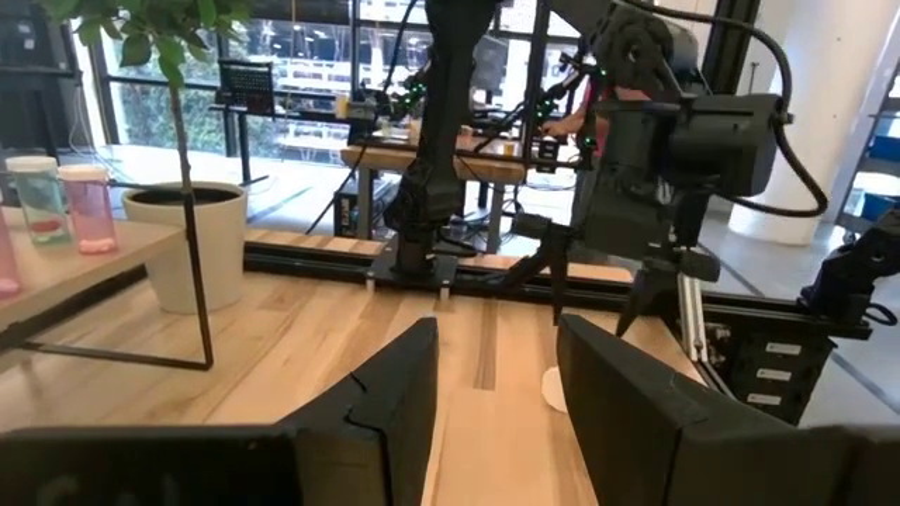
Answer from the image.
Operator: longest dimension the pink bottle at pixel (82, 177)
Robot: 2.5 inches
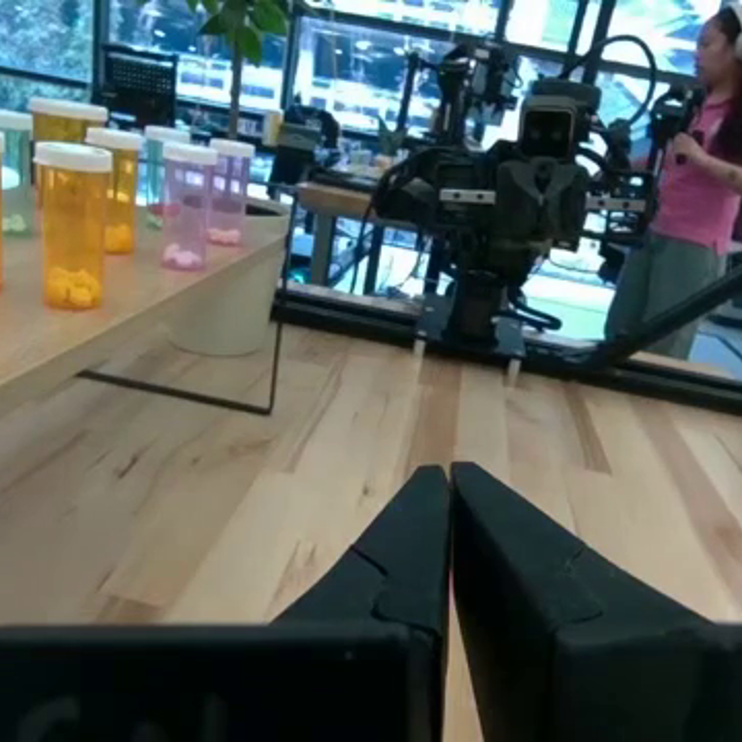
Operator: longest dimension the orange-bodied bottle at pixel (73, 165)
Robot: 2.5 inches
